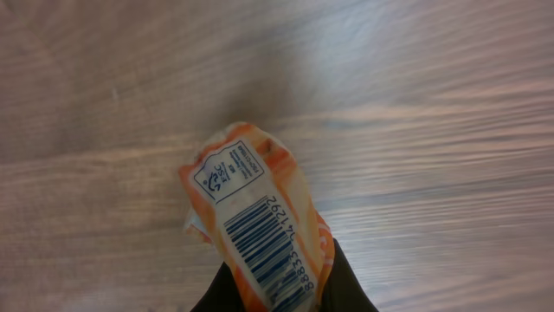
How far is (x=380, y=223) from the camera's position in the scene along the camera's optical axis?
0.758 ft

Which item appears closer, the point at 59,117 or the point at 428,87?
the point at 428,87

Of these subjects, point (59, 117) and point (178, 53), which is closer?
point (178, 53)

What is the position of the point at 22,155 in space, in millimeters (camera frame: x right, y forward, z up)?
(-217, 236, 1)

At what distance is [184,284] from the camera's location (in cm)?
26.2

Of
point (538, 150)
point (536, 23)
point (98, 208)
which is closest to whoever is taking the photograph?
point (536, 23)

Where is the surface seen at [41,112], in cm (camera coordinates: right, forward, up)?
(-19.0, 22.4, 3.6)

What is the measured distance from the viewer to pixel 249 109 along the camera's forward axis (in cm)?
21.2

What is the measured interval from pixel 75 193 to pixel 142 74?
124 millimetres

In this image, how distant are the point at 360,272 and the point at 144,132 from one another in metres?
0.216

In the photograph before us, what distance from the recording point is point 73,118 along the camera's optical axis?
224 millimetres

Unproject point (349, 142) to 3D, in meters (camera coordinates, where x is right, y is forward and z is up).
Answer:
(0.054, 0.214, 0.011)

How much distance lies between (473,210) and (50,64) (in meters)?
0.349

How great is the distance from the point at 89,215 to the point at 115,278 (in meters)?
0.068

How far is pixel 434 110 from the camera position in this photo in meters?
0.203

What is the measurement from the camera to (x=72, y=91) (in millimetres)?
218

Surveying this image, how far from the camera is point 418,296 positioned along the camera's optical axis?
0.248 m

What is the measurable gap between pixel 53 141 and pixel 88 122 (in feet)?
0.125

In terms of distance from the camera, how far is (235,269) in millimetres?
70

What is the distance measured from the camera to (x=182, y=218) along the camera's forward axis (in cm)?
24.3

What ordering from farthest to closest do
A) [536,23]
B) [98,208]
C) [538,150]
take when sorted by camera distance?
[98,208] > [538,150] > [536,23]

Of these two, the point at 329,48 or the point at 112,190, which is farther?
the point at 112,190
